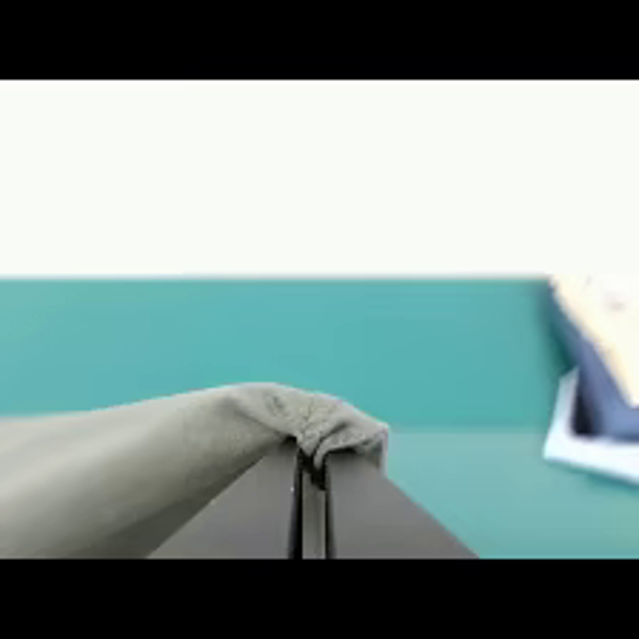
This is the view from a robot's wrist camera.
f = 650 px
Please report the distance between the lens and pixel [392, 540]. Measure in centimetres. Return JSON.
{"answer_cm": 11.3}
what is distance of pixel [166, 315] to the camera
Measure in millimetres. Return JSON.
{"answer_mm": 806}
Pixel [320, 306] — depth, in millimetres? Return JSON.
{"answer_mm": 807}
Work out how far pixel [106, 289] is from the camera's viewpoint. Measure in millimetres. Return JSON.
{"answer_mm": 803}
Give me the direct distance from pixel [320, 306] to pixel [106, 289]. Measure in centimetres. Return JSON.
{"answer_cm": 26.4}
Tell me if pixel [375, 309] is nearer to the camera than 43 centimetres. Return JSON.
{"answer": false}
